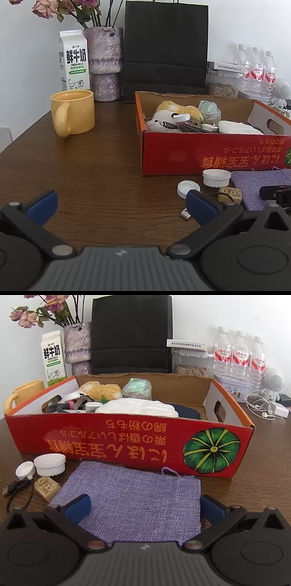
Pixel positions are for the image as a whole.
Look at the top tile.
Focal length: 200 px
1. How far off is the milk carton at [74, 60] from whoever took this picture?
(a) 51 centimetres
(b) 144 centimetres
(c) 30 centimetres
(d) 85 centimetres
(a)
2. Estimate the true distance between the milk carton at [74, 60] and the black paper bag at [165, 51].
(a) 51 centimetres
(b) 27 centimetres
(c) 14 centimetres
(d) 96 centimetres
(b)
3. I need to know: is point [18, 164] over 50 centimetres from the camera?
(a) No
(b) Yes
(a)
4. Depth check: which is nearer the camera, the black paper bag at [165, 51] or the yellow mug at [72, 115]?
(a) the black paper bag
(b) the yellow mug
(b)
5. Which of point [139, 191] and point [131, 108] is at the front, depth-wise?
(a) point [131, 108]
(b) point [139, 191]
(b)
